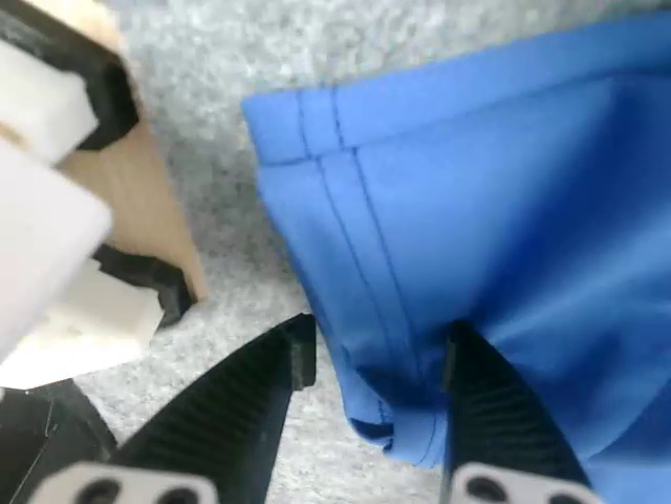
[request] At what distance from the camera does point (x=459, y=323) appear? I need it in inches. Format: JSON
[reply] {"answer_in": 4.4}
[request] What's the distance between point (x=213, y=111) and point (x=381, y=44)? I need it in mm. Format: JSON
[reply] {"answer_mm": 31}
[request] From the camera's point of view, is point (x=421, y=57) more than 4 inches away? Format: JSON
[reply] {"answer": false}
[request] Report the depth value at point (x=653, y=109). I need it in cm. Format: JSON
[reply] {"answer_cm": 7.3}
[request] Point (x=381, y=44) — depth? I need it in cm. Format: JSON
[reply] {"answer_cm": 7.2}
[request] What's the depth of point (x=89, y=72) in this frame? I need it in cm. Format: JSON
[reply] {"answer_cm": 8.0}
